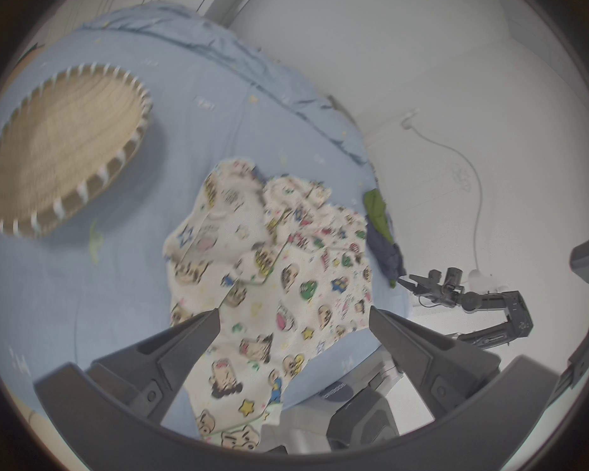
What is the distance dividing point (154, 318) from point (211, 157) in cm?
27.2

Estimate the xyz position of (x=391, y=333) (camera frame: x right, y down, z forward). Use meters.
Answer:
(0.049, 0.049, 0.068)

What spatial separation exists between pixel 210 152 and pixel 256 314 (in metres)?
0.30

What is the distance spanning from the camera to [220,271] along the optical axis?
21.7cm

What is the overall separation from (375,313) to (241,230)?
0.24 metres

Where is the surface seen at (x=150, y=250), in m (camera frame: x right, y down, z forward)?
(-0.184, 0.019, 0.167)

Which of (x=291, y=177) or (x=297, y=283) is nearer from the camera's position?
(x=297, y=283)

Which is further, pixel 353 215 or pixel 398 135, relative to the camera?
pixel 398 135

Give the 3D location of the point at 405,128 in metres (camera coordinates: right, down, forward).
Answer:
(0.891, -0.861, 1.011)

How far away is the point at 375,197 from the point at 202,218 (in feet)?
2.46

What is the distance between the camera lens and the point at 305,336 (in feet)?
0.93

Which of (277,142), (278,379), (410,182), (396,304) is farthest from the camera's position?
(410,182)

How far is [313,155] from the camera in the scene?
1.773 ft

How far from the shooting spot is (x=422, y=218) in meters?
0.88

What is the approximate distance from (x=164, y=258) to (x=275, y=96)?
0.65m

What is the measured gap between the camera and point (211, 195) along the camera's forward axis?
21.5 cm

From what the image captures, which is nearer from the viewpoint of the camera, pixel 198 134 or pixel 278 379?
pixel 278 379

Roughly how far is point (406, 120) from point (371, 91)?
588 mm

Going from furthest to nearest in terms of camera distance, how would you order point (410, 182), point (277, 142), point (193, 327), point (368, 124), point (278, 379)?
point (368, 124), point (410, 182), point (277, 142), point (278, 379), point (193, 327)

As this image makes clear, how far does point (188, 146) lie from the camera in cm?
23.8

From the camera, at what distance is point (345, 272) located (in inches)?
17.15

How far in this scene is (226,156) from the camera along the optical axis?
29.1cm

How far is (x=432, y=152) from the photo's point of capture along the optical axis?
0.84m
